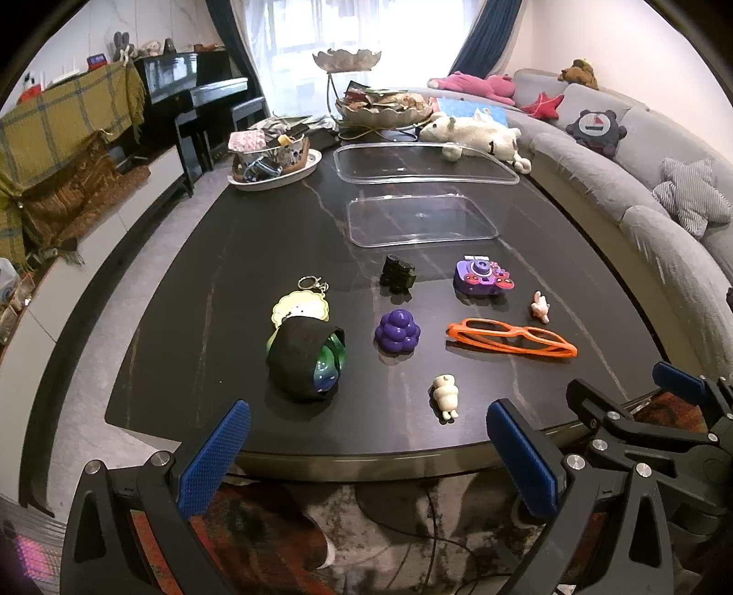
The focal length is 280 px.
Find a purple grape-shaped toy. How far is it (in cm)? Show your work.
Pixel: (398, 333)
Opposite edges: (388, 352), (409, 311)
Size in pixels = √((409 - 388)² + (352 - 311)²) = 46 px
True size ≈ 3.9 cm
Depth = focal length · true size / size in pixels = 280 · 3.9 / 46 = 23.7 cm
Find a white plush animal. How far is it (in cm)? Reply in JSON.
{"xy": [479, 133], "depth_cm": 56.0}
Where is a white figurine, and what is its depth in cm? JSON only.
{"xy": [444, 385], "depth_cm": 21.1}
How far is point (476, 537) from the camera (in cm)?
42.3
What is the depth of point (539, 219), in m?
0.412
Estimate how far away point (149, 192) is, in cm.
106.7
